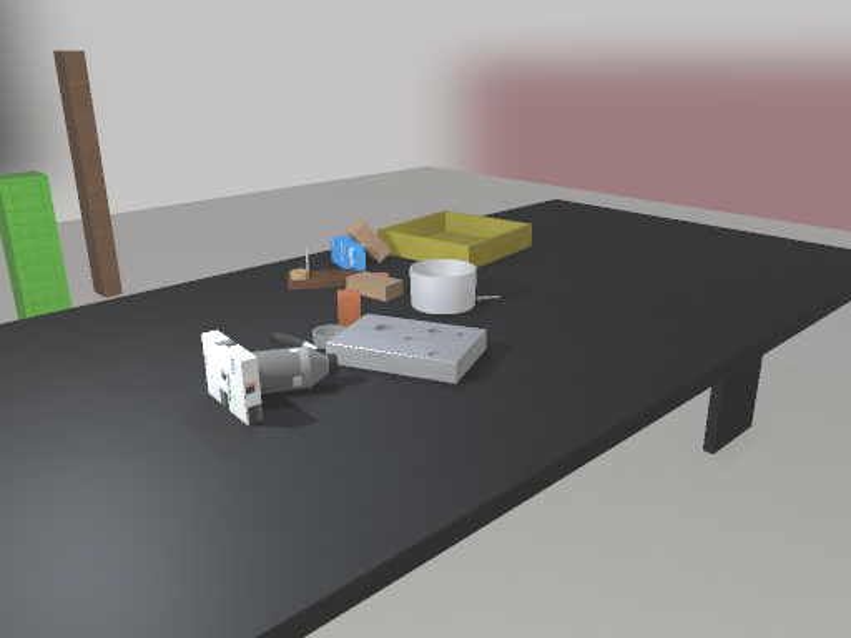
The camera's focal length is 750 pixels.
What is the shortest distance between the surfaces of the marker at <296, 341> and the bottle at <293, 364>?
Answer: 0.090 metres
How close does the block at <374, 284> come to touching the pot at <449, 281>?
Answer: 0.033 metres
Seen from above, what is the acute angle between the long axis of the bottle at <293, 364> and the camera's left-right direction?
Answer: 15 deg
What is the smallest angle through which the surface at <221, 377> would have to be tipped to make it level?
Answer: 90 deg
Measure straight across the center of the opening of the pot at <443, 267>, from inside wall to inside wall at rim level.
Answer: 0.117 metres
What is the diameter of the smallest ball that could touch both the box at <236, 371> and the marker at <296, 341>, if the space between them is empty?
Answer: 0.167 metres
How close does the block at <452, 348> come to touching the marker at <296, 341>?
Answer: 0.024 metres
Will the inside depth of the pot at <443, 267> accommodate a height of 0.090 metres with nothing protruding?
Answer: no
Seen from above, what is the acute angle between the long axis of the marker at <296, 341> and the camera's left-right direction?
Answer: 36 deg
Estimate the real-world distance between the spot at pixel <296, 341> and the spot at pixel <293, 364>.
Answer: 0.176 metres
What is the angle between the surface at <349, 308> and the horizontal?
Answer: 90 deg
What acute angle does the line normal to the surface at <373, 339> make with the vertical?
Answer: 2 deg
